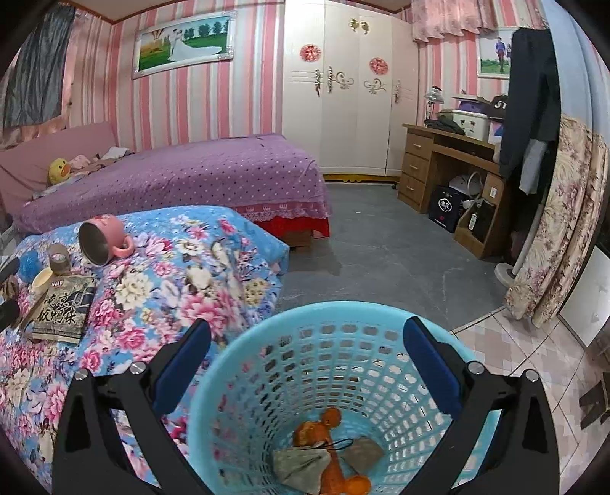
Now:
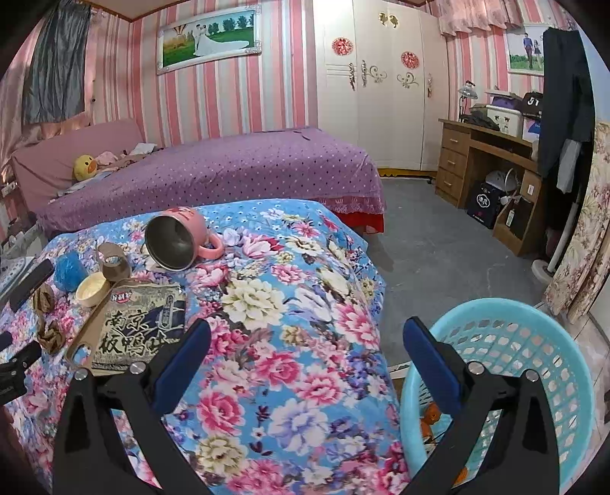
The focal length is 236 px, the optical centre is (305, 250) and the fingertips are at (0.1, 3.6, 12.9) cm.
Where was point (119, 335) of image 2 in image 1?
[50, 309]
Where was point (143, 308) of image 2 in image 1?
[68, 291]
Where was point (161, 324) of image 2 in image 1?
[74, 302]
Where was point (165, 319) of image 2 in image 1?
[78, 299]
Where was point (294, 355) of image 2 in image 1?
[145, 330]
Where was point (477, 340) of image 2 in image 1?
[350, 346]
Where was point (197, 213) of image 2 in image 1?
[121, 220]
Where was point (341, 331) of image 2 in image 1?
[179, 316]
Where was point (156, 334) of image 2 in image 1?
[70, 309]
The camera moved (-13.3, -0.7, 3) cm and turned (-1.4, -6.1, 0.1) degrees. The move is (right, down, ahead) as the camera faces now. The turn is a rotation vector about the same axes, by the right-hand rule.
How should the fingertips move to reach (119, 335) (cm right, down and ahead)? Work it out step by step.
Match in image 1: (50, 309)
Lens distortion: too large to triangulate
Estimated depth ≈ 15.7 cm
Right of the camera ≈ -17.4 cm
Down from the camera ≈ 7.9 cm
Offset = (right, down, depth) - fingertips = (-17.4, 7.9, 15.7) - (0.1, 3.6, 12.9) = (-17.5, 4.3, 2.8) cm
Between the fingers? no
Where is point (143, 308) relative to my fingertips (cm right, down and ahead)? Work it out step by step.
Match in image 1: (68, 291)
Lens distortion: too large to triangulate
Estimated depth ≈ 19.1 cm
Right of the camera ≈ -16.3 cm
Down from the camera ≈ 5.9 cm
Offset = (right, down, depth) - fingertips = (-16.3, 5.9, 19.1) - (0.1, 3.6, 12.9) = (-16.4, 2.3, 6.2) cm
Between the fingers? no
